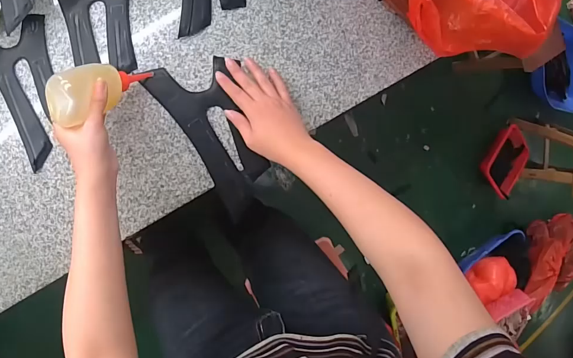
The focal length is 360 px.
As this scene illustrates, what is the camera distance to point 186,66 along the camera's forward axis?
0.51m

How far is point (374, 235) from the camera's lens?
1.284ft

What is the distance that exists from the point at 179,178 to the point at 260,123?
0.15 meters

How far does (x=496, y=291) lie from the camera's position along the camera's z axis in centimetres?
141.5

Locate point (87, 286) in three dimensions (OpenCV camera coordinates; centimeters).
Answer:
(-21.3, 11.8, 33.9)

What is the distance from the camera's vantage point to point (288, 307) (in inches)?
22.23

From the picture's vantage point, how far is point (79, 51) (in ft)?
1.49

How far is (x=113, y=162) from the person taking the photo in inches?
16.12

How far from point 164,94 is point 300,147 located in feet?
0.71

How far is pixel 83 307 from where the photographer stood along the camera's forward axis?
0.33 metres

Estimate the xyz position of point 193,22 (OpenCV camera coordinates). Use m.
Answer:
(-0.131, -0.236, 0.492)

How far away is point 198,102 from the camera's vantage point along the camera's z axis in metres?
0.52

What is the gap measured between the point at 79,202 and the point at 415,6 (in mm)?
522

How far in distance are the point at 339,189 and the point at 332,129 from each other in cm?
97.5

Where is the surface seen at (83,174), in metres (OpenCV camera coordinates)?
(-0.235, -0.006, 0.376)

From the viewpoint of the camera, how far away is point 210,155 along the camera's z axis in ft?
1.77

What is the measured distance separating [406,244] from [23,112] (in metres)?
0.56

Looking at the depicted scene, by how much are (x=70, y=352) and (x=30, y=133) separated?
347 millimetres
